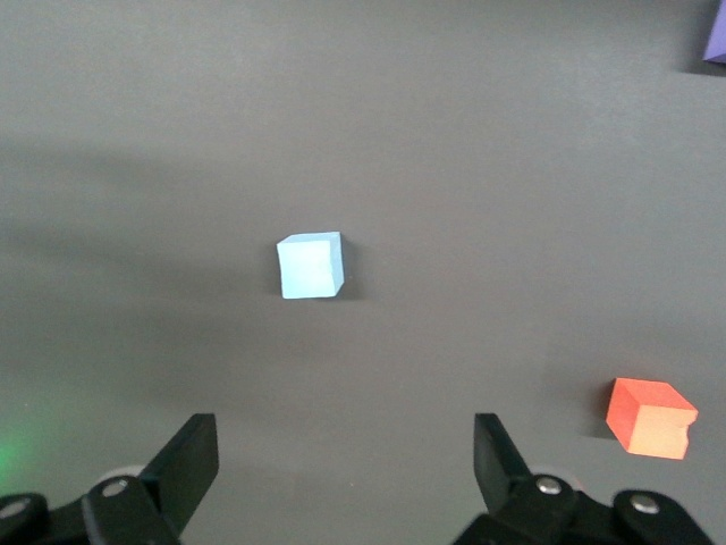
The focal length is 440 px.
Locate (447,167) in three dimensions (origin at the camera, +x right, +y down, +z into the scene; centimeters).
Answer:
(9.0, -11.8, 48.6)

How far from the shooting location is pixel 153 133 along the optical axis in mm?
508

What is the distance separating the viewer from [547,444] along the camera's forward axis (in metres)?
0.558

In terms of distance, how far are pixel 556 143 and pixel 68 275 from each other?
0.615m

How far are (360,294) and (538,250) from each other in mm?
213

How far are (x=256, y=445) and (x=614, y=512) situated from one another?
570 millimetres

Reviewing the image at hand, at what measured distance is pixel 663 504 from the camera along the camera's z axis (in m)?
0.095

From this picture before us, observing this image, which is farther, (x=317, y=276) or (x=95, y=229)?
(x=95, y=229)

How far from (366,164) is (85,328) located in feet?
1.422

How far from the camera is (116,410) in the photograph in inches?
24.01

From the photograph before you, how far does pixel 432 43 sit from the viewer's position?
1.496 ft

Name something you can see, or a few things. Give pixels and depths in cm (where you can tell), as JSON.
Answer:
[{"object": "orange block", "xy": [649, 419], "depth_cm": 47.4}, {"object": "blue block", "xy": [309, 265], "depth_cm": 46.8}, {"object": "purple block", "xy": [715, 39]}]

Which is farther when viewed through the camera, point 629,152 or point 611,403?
point 611,403

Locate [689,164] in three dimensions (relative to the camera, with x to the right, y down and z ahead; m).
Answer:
(0.343, -0.117, 0.461)

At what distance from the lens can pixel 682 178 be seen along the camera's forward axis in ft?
1.525

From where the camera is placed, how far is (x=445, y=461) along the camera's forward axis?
1.899 ft

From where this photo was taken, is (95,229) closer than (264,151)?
No

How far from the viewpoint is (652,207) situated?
47.5 cm
